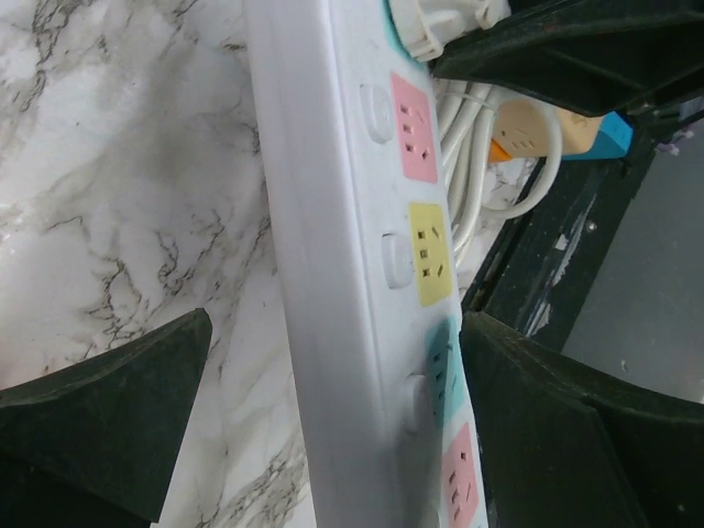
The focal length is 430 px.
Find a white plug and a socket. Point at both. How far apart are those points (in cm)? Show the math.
White plug: pixel (426, 22), depth ~ 13.4 cm
Socket: pixel (431, 255), depth ~ 14.3 cm
Gap across the image ~ 7.3 cm
Depth gap = 14.3 - 13.4 = 0.9 cm
Straight-line distance = sqrt(gap across the image**2 + depth gap**2) = sqrt(7.3**2 + 0.9**2) = 7.4 cm
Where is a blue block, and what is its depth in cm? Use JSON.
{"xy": [612, 143], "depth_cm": 30.2}
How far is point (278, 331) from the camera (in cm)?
27.1
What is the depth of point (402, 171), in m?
0.129
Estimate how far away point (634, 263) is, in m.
0.489
